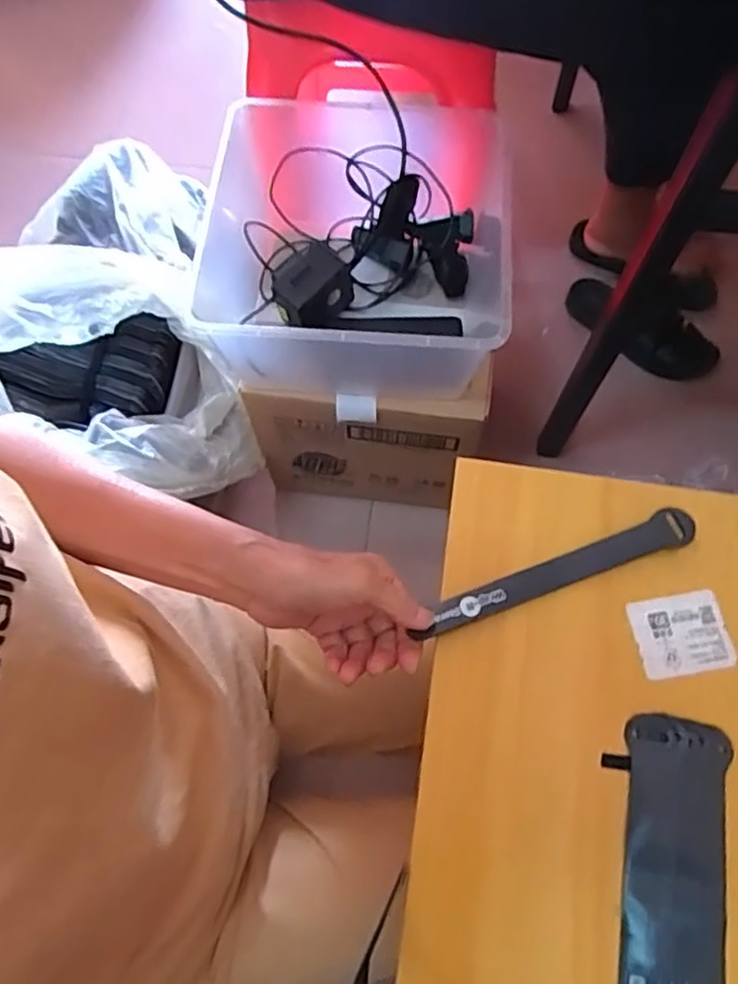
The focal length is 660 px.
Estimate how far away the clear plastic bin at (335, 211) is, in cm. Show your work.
Opposite edges: (196, 254), (512, 255)
Real size ≈ 34.8 cm
Size in the image = √((512 − 196)² + (255 − 254)²) = 316 px
Depth = focal length × real size / size in the image = 660 × 34.8 / 316 = 72.7 cm
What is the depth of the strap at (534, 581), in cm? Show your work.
Opposite edges: (409, 632), (695, 527)
Real size ≈ 19.8 cm
Size in the image = √((695 − 409)² + (632 − 527)²) = 305 px
Depth = focal length × real size / size in the image = 660 × 19.8 / 305 = 42.8 cm
